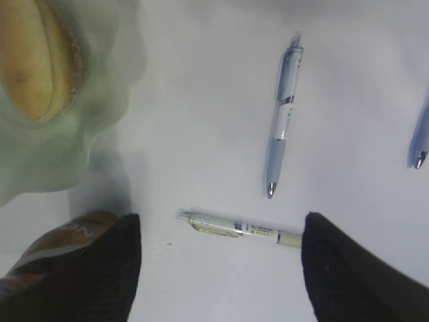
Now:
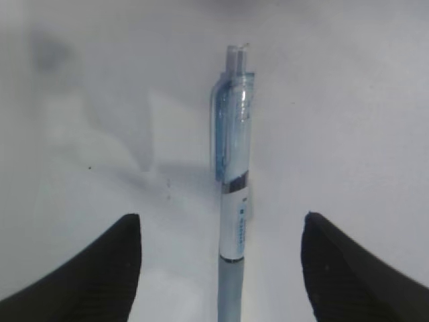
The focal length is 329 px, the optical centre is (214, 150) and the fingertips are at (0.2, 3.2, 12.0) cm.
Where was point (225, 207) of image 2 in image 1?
[280, 112]
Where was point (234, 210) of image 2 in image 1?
[285, 113]
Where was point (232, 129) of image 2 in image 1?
[290, 71]
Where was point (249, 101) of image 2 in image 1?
[299, 60]
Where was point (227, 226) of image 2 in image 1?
[280, 121]
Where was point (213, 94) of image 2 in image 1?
[282, 57]
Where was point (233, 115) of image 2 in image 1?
[291, 64]
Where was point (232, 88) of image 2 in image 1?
[292, 53]
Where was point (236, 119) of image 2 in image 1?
[292, 66]
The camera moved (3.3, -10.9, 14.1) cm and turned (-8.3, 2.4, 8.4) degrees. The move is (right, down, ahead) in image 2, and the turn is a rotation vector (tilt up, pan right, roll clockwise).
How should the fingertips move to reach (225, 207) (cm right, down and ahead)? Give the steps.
Match in image 1: (280, 112)
Lens distortion: small
Without the rotation = (280, 112) rotated by (8.3, -2.4, -8.4) degrees = (258, 55)
Parallax in y = 55 − 207 = -152 px
Pixels from centre = 55 − 150 = -95 px
Depth = (focal length × move down − pixels from centre × move ahead) ÷ parallax = (329 × (-10.9) − (-95) × 14.1) ÷ (-152) = (-3586.1 − (-1339.5)) ÷ (-152) = -2246.6 ÷ (-152) = 14.8 cm
Right of the camera = (x − centre x) × depth ÷ focal length = (225 − 214) × 14.8 ÷ 329 = 0.5 cm
Down from the camera = (y − centre y) × depth ÷ focal length = (207 − 150) × 14.8 ÷ 329 = 2.6 cm
Offset = (right, down, depth) − fingertips = (0.5, 2.6, 14.8) − (0.2, 3.2, 12.0) = (0.3, -0.6, 2.8) cm
Is that point where the fingertips would close? no
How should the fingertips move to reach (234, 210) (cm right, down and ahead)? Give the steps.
Match in image 1: (285, 113)
Lens distortion: small
Without the rotation = (285, 113) rotated by (8.3, -2.4, -8.4) degrees = (263, 55)
Parallax in y = 55 − 210 = -155 px
Pixels from centre = 55 − 150 = -95 px
Depth = (focal length × move down − pixels from centre × move ahead) ÷ parallax = (329 × (-10.9) − (-95) × 14.1) ÷ (-155) = (-3586.1 − (-1339.5)) ÷ (-155) = -2246.6 ÷ (-155) = 14.5 cm
Right of the camera = (x − centre x) × depth ÷ focal length = (234 − 214) × 14.5 ÷ 329 = 0.9 cm
Down from the camera = (y − centre y) × depth ÷ focal length = (210 − 150) × 14.5 ÷ 329 = 2.6 cm
Offset = (right, down, depth) − fingertips = (0.9, 2.6, 14.5) − (0.2, 3.2, 12.0) = (0.7, -0.6, 2.5) cm
Is that point where the fingertips would close? no
